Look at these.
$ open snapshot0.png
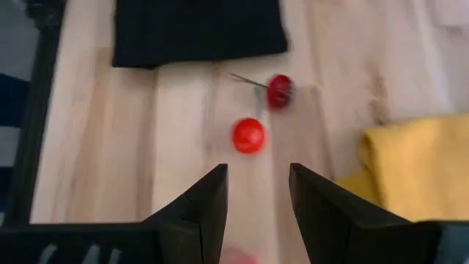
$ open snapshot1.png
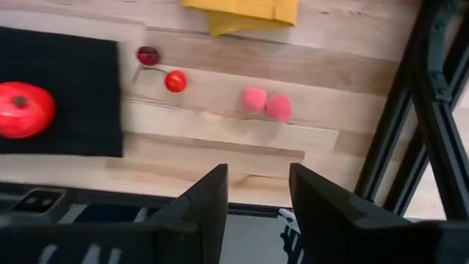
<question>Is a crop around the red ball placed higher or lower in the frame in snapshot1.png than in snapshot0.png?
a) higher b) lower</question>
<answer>a</answer>
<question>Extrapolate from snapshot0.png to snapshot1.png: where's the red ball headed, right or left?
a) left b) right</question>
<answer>a</answer>
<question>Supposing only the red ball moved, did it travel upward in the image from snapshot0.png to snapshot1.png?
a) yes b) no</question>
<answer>a</answer>
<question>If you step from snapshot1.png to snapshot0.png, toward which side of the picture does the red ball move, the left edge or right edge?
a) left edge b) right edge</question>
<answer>b</answer>
